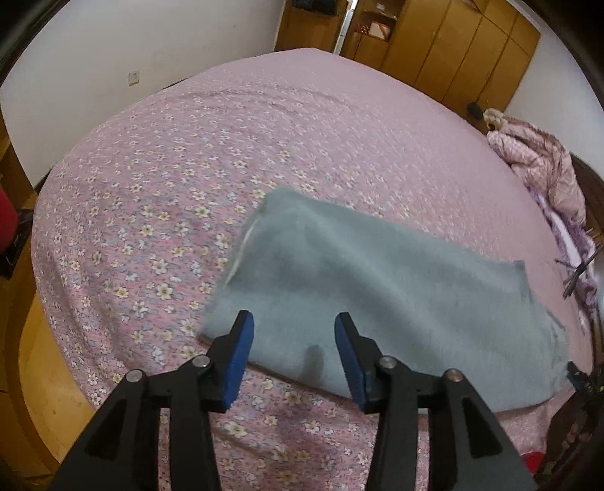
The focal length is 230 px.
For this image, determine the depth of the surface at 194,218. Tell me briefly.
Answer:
Its depth is about 18.2 cm.
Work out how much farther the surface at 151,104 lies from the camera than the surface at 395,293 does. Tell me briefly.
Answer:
10.1 cm farther.
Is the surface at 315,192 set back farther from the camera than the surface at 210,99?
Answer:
no
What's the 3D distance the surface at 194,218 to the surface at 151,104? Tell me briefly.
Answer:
My estimate is 31.0 cm.
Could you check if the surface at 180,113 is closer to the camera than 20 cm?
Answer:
no
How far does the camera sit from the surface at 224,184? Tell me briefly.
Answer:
Somewhere near 20.9 cm.
